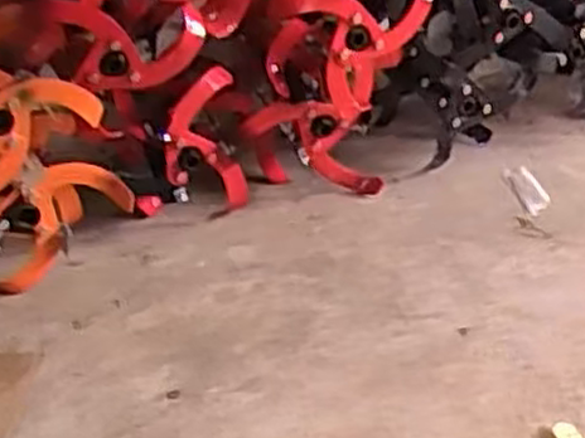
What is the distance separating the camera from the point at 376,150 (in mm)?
1949

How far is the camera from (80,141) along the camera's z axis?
1802 mm

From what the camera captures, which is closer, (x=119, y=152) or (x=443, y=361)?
(x=443, y=361)

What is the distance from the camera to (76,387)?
1519 mm

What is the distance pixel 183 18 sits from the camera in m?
1.775

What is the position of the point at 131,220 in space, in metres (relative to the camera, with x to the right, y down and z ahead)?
(-0.312, 0.004, 1.879)

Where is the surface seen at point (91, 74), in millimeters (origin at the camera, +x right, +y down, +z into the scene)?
(-356, -256, 1729)

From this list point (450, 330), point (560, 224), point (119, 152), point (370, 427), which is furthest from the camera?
point (119, 152)

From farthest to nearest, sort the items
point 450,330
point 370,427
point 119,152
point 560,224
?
point 119,152, point 560,224, point 450,330, point 370,427

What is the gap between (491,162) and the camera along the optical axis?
185.9 centimetres

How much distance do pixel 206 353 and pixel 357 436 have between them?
33.4 centimetres

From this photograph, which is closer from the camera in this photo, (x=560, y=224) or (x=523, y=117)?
(x=560, y=224)

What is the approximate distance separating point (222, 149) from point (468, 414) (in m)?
0.737

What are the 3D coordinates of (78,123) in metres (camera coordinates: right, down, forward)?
(-0.388, -0.173, 1.769)

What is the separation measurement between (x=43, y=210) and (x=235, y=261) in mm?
348

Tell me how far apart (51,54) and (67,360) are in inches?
21.60

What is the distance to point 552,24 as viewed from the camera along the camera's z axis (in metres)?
1.774

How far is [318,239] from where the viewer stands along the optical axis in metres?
1.748

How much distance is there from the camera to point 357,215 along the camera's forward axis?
1.802 meters

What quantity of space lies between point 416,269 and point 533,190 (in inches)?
11.38

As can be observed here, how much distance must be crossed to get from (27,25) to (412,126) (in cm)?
74.9

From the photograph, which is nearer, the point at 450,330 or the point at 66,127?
the point at 450,330

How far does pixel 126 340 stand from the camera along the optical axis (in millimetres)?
1621
